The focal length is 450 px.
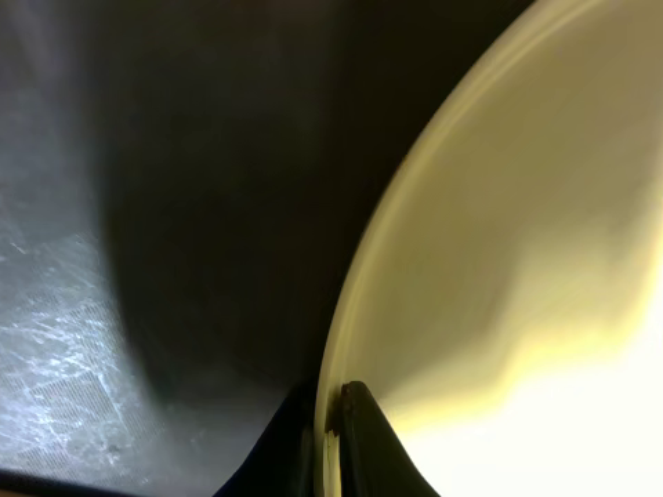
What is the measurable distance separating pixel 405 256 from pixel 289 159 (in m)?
0.029

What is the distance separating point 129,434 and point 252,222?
51 millimetres

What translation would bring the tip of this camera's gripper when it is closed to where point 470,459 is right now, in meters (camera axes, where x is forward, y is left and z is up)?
(0.013, -0.036, -0.017)

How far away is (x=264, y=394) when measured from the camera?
0.094 m

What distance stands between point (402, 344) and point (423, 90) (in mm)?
51

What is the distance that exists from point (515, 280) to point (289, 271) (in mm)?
48

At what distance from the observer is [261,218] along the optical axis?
81 mm

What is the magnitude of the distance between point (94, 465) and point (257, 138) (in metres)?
0.074

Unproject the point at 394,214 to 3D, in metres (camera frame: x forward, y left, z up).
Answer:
(0.086, -0.012, 0.006)

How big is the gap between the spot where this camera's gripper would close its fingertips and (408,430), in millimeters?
23

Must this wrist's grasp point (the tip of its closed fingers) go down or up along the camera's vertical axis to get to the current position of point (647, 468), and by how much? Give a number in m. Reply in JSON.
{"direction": "down", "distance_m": 0.026}

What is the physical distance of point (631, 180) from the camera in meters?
0.093

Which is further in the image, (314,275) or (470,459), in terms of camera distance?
(470,459)

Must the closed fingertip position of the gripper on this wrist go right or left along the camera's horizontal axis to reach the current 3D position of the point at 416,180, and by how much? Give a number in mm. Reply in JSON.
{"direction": "right", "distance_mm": 19}

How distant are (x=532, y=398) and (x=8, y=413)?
111mm

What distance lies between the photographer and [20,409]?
83 mm

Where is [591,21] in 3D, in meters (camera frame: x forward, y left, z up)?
(0.082, -0.047, 0.041)

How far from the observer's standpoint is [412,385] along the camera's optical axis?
99mm

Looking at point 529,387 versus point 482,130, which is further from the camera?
point 529,387

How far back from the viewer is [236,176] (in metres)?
0.078

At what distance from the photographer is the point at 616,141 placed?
3.53 inches

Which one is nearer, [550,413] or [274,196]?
[274,196]

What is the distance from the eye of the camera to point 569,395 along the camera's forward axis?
108mm

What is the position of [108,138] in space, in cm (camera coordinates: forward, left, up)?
(7.1, 3.6, 1.8)

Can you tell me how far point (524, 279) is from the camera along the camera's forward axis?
0.313ft
